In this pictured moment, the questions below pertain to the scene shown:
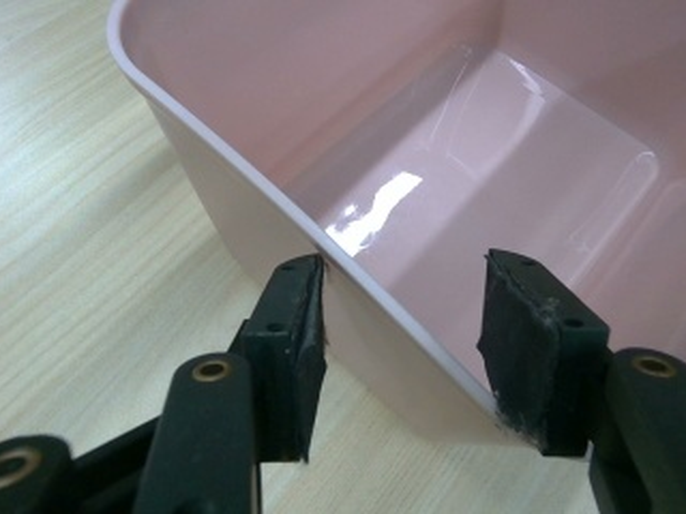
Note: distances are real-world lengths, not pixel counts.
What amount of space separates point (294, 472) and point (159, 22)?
16.9 cm

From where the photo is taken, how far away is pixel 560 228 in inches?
9.29

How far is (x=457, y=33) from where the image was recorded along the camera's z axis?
0.853ft

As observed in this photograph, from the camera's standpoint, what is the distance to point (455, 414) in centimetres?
9.8

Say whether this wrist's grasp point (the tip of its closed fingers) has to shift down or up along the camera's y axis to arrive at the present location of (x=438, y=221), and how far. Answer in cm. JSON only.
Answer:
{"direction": "up", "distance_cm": 2.5}

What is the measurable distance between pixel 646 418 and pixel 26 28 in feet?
1.204

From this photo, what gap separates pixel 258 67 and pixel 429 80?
0.120m

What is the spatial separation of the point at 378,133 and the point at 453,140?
0.041 meters

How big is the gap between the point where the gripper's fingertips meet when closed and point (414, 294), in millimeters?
112

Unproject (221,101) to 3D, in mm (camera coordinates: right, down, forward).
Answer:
(-45, -58, 175)

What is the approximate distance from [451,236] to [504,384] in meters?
0.152

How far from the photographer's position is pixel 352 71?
220mm

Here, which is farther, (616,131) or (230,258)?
(616,131)

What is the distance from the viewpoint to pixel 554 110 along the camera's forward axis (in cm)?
26.0

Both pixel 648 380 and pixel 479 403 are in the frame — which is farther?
pixel 479 403

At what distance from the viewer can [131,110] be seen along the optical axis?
10.53 inches

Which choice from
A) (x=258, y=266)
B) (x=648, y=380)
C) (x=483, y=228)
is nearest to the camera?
(x=648, y=380)

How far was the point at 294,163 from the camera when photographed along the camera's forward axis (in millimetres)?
233

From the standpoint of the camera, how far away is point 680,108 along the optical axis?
22.1 cm

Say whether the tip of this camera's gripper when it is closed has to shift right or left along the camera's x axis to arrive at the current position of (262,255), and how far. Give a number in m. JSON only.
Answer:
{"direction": "left", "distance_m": 0.045}

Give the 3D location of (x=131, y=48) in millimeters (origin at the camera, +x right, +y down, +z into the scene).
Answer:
(-56, -55, 125)

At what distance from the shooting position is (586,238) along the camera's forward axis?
234 mm

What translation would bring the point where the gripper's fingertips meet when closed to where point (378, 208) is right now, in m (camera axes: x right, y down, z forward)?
(0.002, -0.031, 0.123)

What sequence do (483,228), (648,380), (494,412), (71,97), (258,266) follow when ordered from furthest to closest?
(71,97) > (483,228) > (258,266) > (494,412) > (648,380)

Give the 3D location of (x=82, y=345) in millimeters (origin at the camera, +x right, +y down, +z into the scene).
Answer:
(-117, 40, 214)

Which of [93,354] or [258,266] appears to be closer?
[258,266]

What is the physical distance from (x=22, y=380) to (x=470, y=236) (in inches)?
8.49
